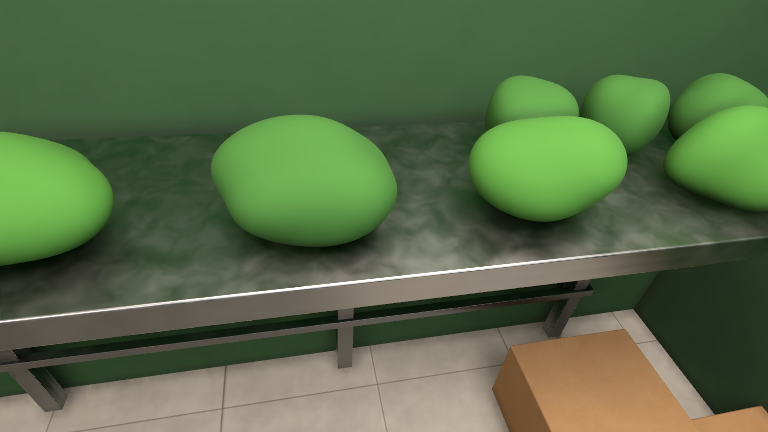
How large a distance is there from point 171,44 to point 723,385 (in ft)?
6.06

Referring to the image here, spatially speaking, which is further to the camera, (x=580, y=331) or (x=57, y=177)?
(x=580, y=331)

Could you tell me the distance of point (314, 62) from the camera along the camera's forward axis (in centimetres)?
88.7

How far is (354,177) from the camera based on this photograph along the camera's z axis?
589 mm

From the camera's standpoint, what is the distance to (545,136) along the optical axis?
66.4cm

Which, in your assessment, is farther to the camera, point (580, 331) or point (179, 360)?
point (580, 331)

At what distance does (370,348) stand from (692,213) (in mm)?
1104

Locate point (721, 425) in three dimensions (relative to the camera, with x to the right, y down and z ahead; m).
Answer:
(0.970, 0.602, 1.258)

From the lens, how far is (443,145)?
0.93 meters

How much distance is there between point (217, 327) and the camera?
1359mm

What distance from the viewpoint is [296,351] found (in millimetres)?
1525

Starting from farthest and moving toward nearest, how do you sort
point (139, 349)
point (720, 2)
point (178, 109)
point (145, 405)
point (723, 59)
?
point (145, 405), point (139, 349), point (723, 59), point (720, 2), point (178, 109)

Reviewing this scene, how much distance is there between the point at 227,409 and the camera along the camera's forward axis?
4.539 feet

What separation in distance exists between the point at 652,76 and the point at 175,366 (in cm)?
162.8

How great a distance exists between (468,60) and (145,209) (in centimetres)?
70.1

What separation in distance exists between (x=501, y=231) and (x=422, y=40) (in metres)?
0.44

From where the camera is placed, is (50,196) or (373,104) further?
(373,104)

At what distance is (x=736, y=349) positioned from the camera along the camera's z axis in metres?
1.38

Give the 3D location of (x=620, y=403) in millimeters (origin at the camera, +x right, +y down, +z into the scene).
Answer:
(651, 516, 1205)

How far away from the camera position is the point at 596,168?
646 millimetres

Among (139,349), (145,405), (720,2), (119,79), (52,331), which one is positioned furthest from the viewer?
(145,405)

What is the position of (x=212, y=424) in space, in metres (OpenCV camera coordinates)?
(-0.527, 0.641, 1.346)

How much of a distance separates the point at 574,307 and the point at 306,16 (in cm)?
130.6
